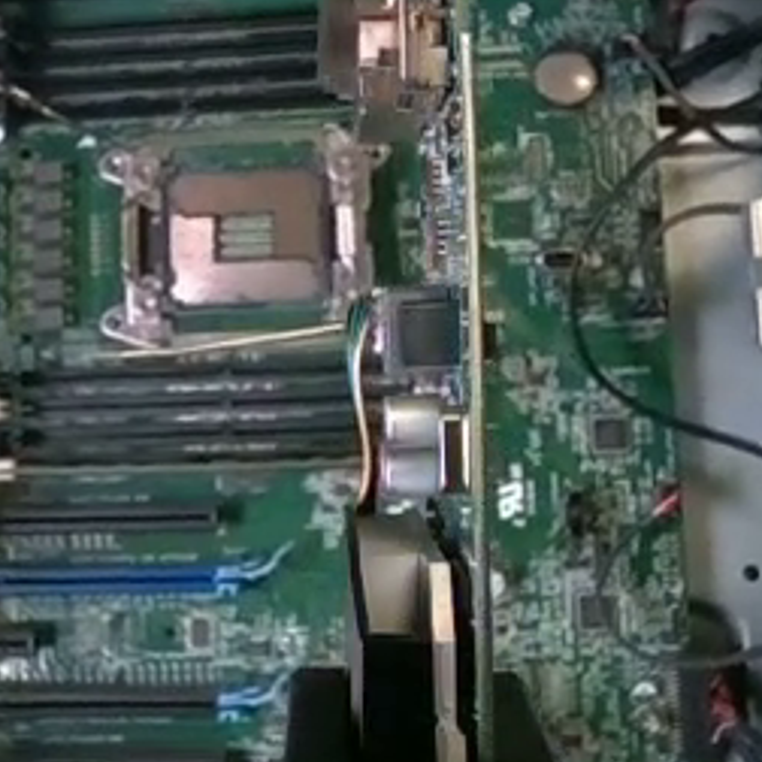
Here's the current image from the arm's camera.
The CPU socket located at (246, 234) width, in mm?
85 mm
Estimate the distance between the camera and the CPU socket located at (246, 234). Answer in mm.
416 mm
